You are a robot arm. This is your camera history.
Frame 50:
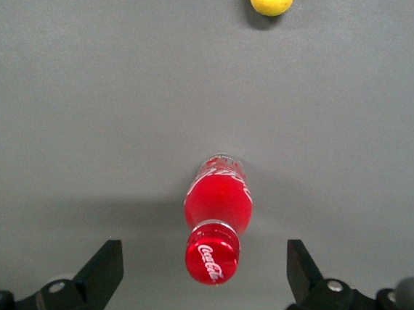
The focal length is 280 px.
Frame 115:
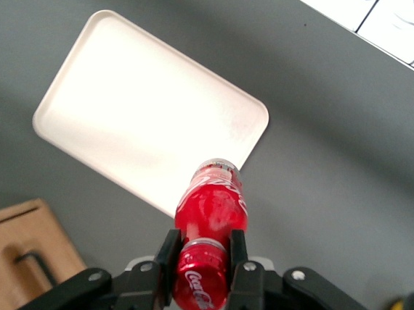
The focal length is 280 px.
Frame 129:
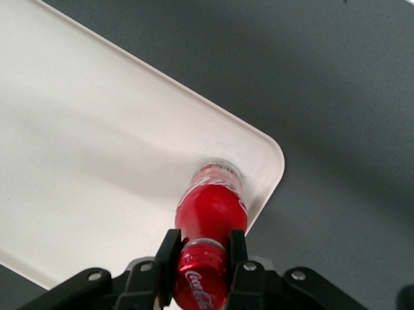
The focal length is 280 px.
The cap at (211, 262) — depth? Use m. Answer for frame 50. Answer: 0.132 m
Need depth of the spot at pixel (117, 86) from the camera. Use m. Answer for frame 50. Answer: 0.314 m
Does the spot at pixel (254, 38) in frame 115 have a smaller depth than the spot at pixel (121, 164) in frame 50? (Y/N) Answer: N
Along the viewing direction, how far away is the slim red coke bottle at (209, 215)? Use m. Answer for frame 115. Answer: 0.161 m
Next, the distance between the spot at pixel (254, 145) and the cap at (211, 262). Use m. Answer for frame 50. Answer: 0.200 m
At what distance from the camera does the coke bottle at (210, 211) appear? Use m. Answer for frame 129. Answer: 0.165 m
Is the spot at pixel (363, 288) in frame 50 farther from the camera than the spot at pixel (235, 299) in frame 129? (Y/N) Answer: Y
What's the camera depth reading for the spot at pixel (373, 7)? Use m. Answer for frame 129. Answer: 0.289 m
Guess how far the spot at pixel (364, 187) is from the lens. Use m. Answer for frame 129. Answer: 0.303 m
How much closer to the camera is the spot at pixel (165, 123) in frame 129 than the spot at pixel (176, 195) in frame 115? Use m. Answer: 0.236 m
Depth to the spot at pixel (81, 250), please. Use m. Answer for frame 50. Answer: 0.348 m
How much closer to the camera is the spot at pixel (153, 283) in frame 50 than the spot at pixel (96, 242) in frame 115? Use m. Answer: 0.208 m
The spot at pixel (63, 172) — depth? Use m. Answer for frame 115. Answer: 0.550 m
